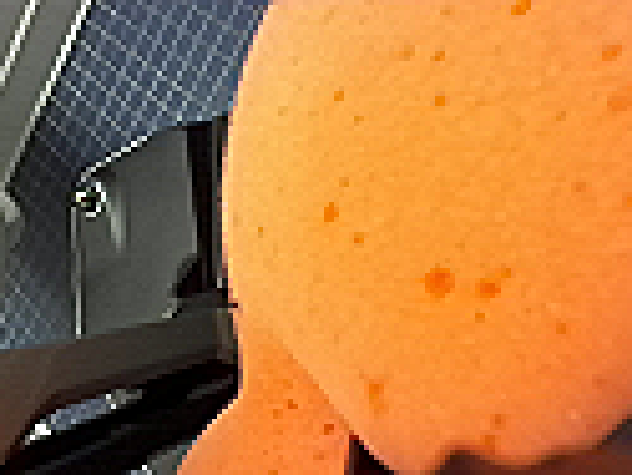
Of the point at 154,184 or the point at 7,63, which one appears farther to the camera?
the point at 7,63

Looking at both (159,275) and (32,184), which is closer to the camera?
(159,275)

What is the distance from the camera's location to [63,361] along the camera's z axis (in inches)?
7.02

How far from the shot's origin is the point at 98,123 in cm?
105.8

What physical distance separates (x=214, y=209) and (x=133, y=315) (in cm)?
17.7

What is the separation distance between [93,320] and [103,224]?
13.6cm

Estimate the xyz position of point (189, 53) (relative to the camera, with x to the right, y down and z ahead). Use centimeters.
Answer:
(-26.8, -39.3, 94.4)

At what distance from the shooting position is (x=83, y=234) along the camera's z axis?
0.646 meters

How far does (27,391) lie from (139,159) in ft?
1.606

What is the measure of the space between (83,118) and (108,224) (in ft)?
1.974

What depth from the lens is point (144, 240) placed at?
1.930ft

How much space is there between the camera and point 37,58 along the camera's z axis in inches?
42.63

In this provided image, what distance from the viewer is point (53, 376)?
0.173 metres

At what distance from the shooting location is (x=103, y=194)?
0.623 m

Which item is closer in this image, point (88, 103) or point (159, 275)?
point (159, 275)

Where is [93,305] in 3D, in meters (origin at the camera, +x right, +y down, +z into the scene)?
(-0.313, 0.096, 0.623)

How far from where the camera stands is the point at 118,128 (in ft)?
3.376

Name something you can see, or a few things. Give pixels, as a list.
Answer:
- orange sponge (477, 229)
